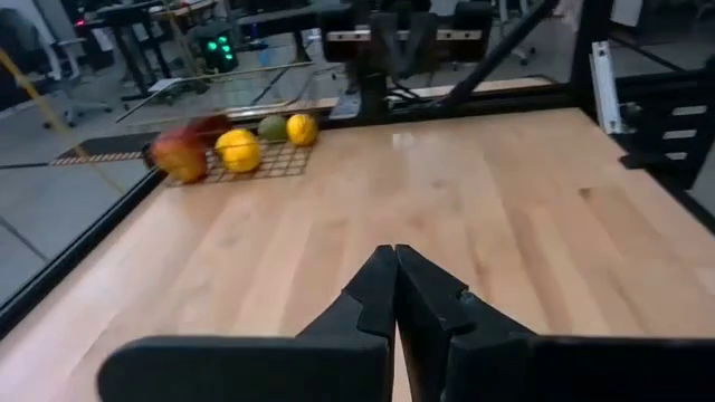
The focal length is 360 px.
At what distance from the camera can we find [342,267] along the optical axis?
39.1cm

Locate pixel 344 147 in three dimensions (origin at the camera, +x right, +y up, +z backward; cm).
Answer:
(-2.7, 9.9, -62.9)

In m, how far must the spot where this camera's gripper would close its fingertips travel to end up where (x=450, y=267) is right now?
0.274

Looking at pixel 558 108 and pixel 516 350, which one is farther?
pixel 558 108

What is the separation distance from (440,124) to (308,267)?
0.393 meters

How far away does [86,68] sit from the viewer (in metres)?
4.647

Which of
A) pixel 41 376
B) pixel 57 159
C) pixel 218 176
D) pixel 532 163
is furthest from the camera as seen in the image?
pixel 57 159

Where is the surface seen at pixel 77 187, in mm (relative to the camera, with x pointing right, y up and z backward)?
(-2218, 141, -2809)

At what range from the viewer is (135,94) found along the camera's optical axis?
4631 millimetres

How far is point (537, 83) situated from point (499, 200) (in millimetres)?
404

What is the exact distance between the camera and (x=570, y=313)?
1.001ft

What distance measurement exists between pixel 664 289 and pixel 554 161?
234mm

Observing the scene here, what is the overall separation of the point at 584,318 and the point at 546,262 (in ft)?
0.221

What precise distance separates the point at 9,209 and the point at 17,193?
28.1 centimetres

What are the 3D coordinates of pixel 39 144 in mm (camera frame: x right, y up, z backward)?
(-3384, 638, -3777)

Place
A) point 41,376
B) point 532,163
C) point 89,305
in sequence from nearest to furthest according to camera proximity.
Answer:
point 41,376, point 89,305, point 532,163

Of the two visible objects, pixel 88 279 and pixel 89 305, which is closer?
pixel 89 305

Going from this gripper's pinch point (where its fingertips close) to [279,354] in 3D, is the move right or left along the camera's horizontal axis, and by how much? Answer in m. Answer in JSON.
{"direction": "left", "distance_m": 0.018}

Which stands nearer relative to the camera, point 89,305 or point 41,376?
point 41,376

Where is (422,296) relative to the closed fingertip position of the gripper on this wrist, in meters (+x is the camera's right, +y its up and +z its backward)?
(0.002, 0.001, 0.037)

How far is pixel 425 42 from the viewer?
1.245 feet

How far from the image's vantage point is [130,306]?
0.387 meters

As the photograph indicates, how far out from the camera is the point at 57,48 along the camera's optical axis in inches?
173.03

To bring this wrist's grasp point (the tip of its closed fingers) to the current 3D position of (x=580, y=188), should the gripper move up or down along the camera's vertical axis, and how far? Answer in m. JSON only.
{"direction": "up", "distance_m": 0.040}

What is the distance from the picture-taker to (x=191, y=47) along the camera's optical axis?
466.7 cm

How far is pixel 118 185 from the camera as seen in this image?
8.945 ft

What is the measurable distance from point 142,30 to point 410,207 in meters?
5.231
